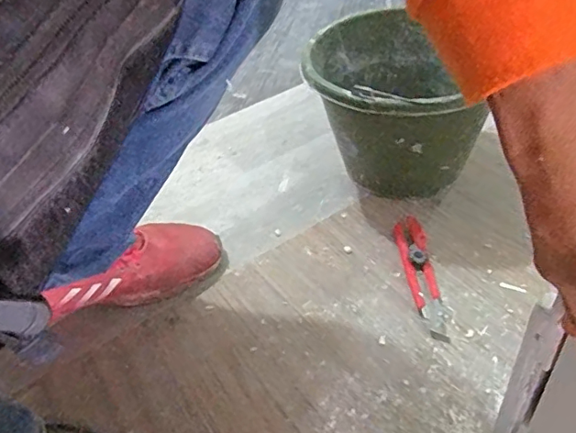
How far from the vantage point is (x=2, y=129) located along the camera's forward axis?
19.0cm

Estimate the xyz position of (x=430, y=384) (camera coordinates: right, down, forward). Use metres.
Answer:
(0.132, 0.156, 0.493)

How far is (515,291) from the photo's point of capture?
1.826ft

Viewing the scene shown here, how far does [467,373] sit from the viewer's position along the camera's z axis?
49.6 centimetres

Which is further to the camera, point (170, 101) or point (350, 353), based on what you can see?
point (350, 353)

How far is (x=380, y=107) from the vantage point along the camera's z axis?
54.9cm

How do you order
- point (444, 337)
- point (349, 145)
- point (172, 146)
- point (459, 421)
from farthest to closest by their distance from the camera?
1. point (349, 145)
2. point (444, 337)
3. point (459, 421)
4. point (172, 146)

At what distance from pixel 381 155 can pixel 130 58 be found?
43.9 centimetres

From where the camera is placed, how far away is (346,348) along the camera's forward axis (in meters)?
0.532

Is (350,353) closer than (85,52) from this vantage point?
No

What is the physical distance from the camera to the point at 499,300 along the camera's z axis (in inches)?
21.77

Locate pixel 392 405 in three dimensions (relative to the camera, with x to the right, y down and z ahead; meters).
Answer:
(0.094, 0.172, 0.482)

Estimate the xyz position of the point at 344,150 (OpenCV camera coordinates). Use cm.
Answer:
(7.1, -8.3, 67.3)

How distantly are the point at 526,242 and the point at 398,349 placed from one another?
211 millimetres

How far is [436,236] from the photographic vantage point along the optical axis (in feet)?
2.053

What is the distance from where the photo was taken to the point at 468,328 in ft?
1.736

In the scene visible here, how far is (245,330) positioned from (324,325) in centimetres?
8.3

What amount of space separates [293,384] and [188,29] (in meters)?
0.338

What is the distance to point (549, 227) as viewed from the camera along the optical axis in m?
0.229

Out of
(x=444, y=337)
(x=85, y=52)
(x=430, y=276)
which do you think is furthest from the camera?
(x=430, y=276)

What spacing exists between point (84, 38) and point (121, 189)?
226mm

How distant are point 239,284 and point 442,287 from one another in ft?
0.735

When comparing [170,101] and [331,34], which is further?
[331,34]
